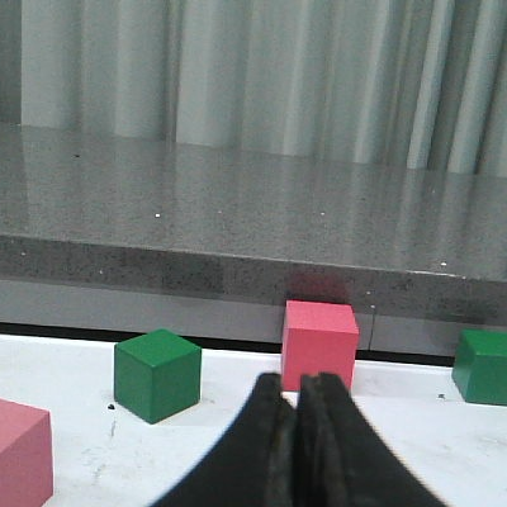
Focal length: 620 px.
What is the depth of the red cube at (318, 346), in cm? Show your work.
Actual size: about 6.1 cm
Edge pixels: (283, 344), (357, 349)
Apparent size = sqrt((357 - 283)^2 + (349 - 344)^2) = 74 px
Distance = focal length * actual size / apparent size = 620 * 6.1 / 74 = 51.1 cm
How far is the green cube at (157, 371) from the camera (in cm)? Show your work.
Actual size: about 7.1 cm
Edge pixels: (157, 330), (157, 421)
Apparent size = 421 - 330 = 91 px
Distance = focal length * actual size / apparent size = 620 * 7.1 / 91 = 48.4 cm
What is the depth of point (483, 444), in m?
0.484
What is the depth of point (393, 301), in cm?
57.9
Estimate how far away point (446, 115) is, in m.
1.191
